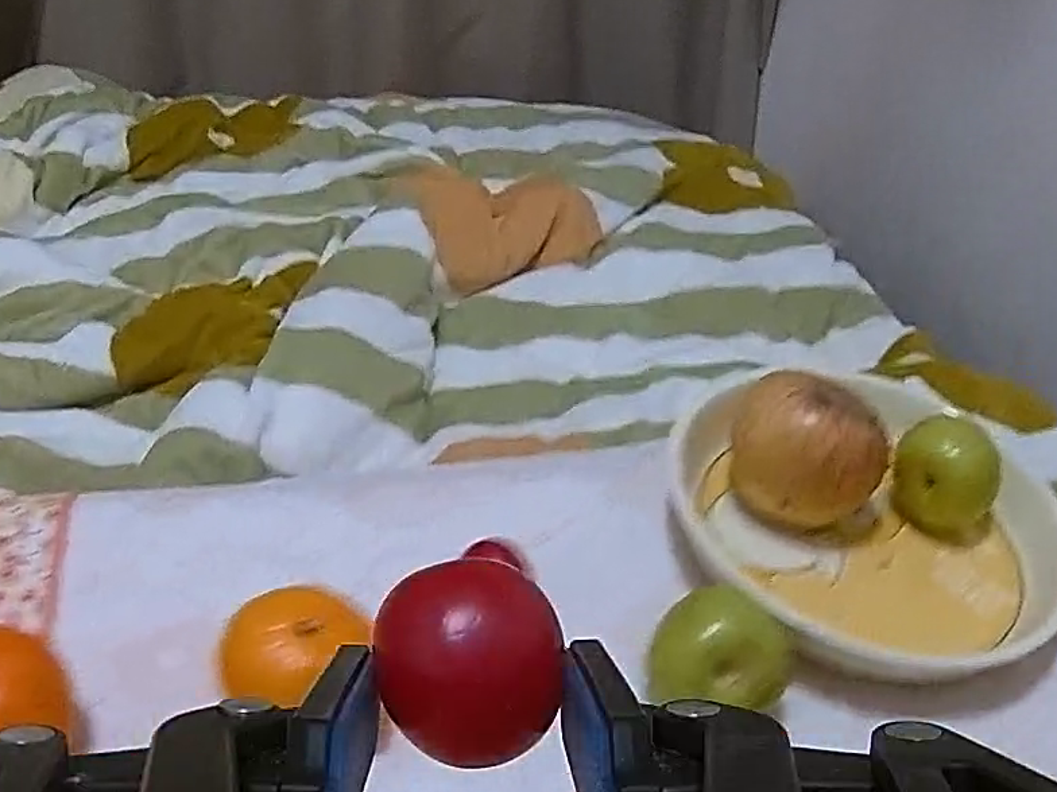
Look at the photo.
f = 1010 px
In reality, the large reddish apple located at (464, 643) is 2.8 centimetres wide.
